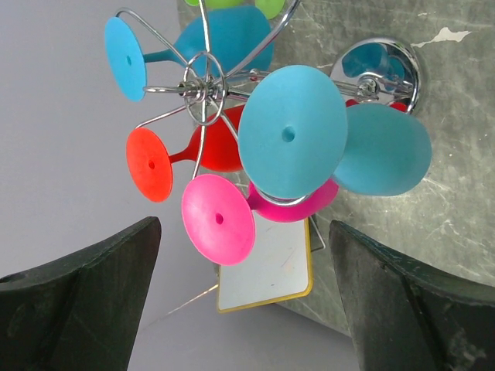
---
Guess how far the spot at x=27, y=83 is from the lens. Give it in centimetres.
55.0

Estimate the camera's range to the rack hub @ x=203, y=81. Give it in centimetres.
23.4

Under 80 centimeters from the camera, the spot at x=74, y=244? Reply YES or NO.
YES.

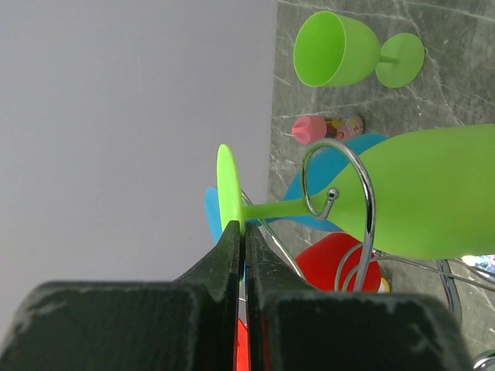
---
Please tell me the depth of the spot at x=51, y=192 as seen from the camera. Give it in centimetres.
50.9

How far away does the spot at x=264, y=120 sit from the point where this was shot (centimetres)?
70.0

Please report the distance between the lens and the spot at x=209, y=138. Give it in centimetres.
64.0

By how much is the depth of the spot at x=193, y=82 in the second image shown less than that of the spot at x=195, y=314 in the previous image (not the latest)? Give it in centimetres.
18.6

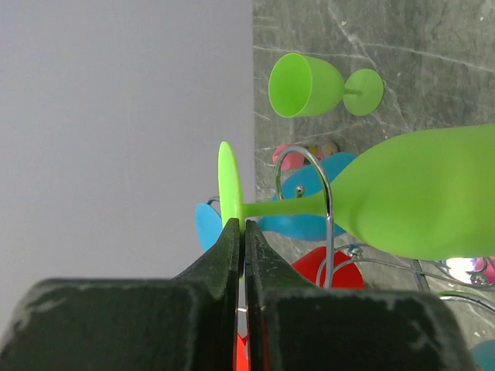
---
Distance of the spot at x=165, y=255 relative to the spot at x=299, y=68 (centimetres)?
46.5

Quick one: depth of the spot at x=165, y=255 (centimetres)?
66.0

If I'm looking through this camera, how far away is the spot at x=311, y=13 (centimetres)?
55.6

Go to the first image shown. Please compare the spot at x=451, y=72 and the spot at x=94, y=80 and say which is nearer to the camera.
spot at x=451, y=72

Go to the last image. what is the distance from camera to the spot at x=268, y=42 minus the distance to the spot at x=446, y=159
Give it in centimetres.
50.3

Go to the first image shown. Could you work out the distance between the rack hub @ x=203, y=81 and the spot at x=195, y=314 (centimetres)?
68.3

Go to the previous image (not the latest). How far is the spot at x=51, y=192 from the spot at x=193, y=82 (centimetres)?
32.2

